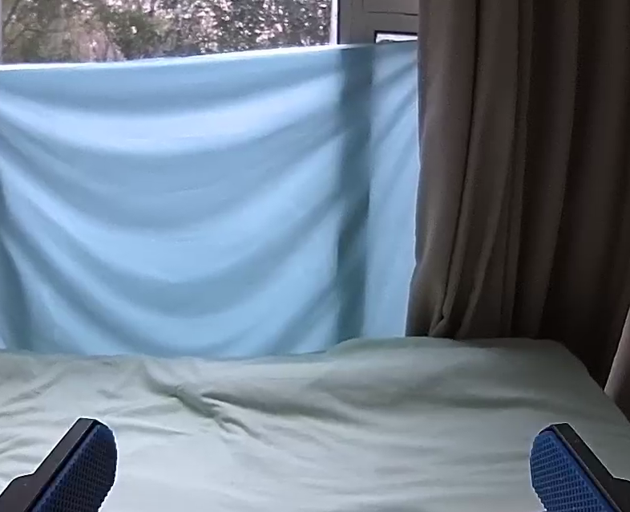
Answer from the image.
How far is the spot at pixel x=620, y=75 from where the picture was taken (inches)? -> The camera sees the spot at pixel x=620, y=75 at a depth of 33.0 inches.
The spot at pixel x=232, y=439 and the spot at pixel x=620, y=75: distance (inches)? -> The straight-line distance between the spot at pixel x=232, y=439 and the spot at pixel x=620, y=75 is 40.9 inches.
How far does the spot at pixel x=232, y=439 lie from the point of view of this shot (inches)? -> The spot at pixel x=232, y=439 lies at roughly 31.1 inches from the camera.
